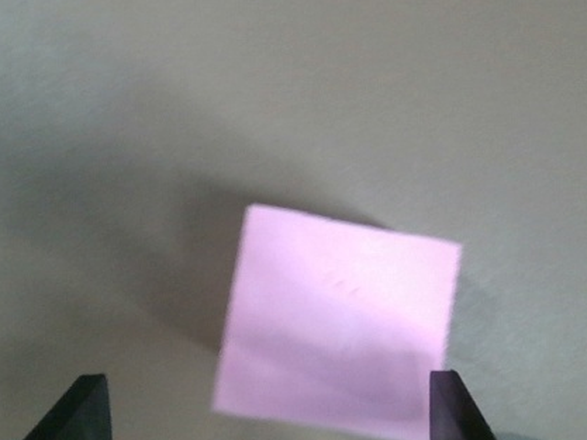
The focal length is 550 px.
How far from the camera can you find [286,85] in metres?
0.219

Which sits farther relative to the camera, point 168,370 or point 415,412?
point 168,370

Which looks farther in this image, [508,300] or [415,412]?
[508,300]

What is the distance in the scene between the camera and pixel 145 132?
0.709 ft

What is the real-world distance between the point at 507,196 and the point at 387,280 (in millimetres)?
91

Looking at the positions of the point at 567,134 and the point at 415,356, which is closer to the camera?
the point at 415,356

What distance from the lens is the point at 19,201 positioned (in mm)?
213

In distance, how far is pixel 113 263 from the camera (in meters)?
0.215

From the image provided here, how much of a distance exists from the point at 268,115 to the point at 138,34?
0.203 feet

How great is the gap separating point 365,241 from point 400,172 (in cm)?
7.0

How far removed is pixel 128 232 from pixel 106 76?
0.063 m

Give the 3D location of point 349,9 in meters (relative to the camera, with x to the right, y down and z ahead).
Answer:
(0.023, -0.088, 0.220)

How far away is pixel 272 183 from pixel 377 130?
4.8 centimetres

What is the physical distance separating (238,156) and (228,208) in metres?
0.021

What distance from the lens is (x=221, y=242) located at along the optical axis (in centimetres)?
21.7

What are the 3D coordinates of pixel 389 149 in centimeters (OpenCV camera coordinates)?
(3.9, -2.9, 22.0)

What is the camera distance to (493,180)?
8.73 inches

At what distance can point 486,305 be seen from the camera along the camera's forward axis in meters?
0.221

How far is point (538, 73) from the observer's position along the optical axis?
22.3 centimetres

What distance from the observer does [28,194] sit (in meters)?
0.214

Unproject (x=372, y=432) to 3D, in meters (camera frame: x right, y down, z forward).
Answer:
(0.023, 0.061, 0.159)
